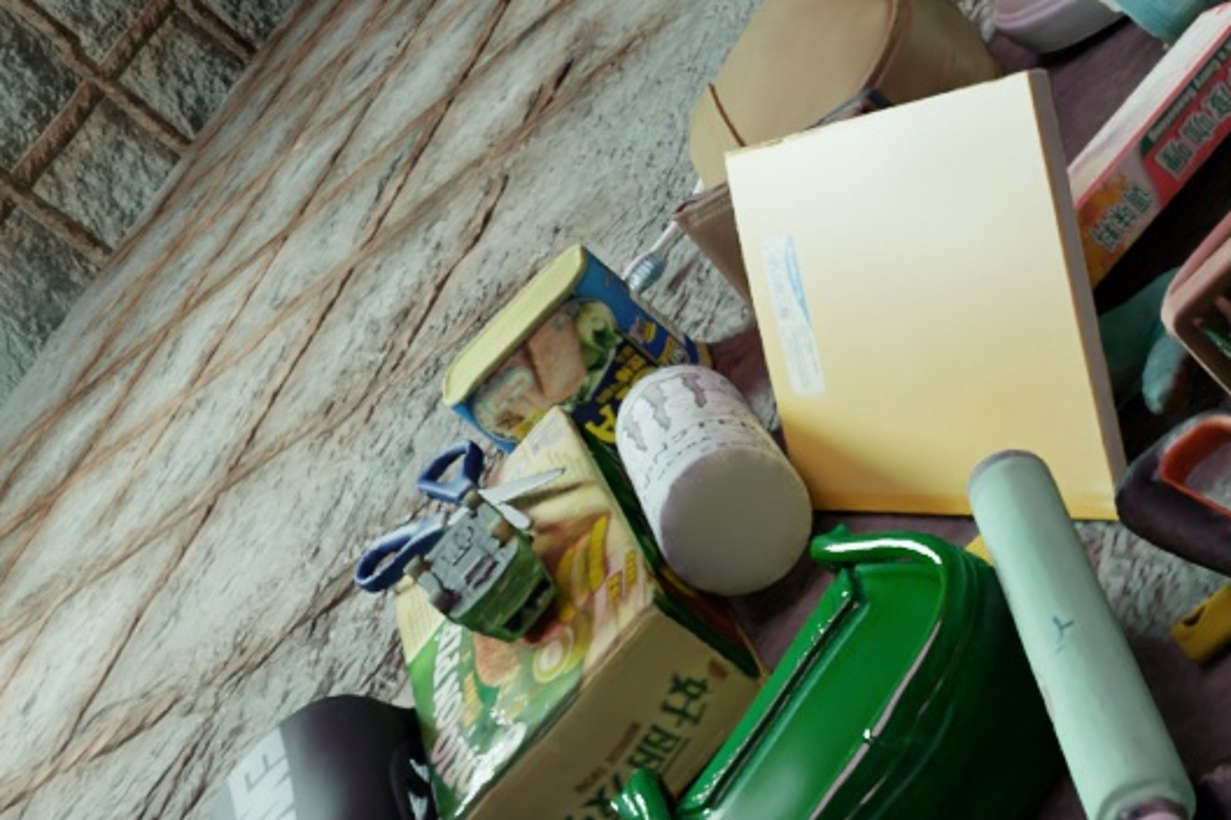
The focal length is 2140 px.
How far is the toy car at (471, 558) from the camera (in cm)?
81.0
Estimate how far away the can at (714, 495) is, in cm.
84.9
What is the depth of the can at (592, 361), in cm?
101.8
